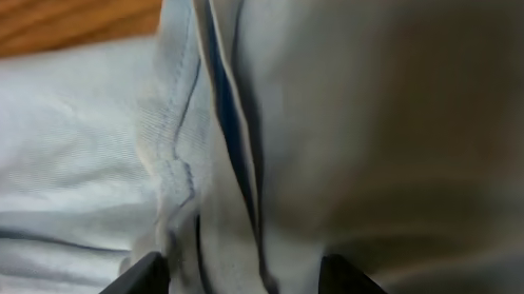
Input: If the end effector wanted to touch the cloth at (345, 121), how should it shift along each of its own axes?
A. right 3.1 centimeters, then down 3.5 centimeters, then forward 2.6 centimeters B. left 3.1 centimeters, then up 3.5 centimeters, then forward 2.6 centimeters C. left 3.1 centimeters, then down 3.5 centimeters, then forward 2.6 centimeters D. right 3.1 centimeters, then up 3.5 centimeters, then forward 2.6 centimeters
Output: D
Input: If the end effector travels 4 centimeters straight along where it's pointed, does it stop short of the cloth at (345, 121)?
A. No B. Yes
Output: A
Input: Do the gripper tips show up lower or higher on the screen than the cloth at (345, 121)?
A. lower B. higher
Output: A
